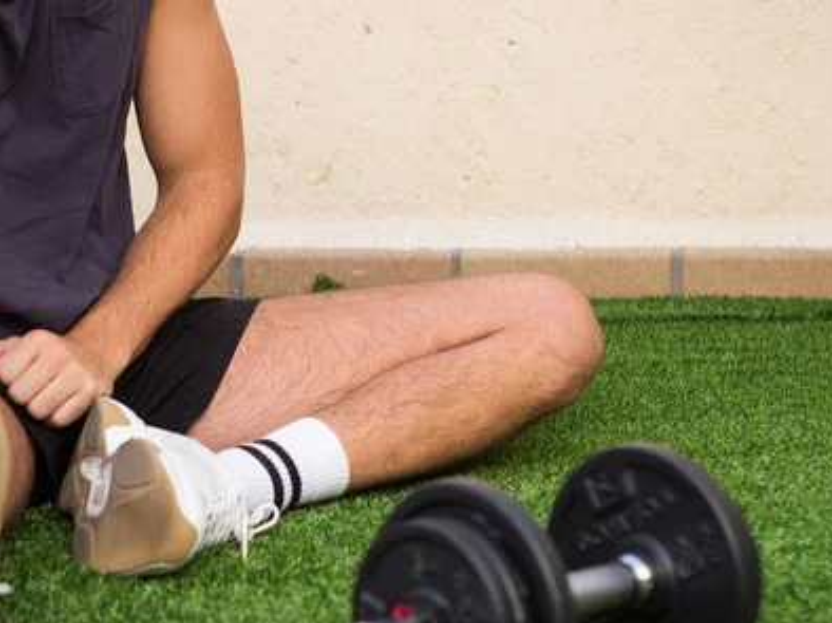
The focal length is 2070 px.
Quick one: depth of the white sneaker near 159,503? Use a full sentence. The camera is separated from the white sneaker near 159,503 by 1.87 m.
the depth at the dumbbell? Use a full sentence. The camera is separated from the dumbbell by 1.43 m.
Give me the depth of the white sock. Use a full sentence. The white sock lies at roughly 2.08 m from the camera.
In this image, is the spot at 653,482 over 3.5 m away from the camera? no
